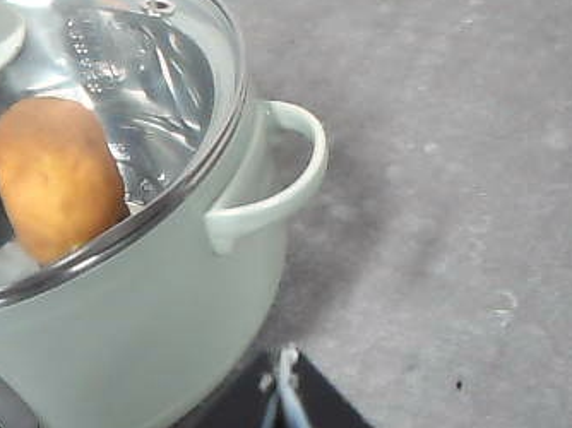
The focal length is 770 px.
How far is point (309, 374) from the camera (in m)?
0.12
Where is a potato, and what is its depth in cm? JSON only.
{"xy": [57, 173], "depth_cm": 34.7}
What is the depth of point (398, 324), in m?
0.40
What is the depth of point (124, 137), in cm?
41.4
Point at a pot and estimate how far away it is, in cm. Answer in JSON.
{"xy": [115, 346], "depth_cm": 29.5}
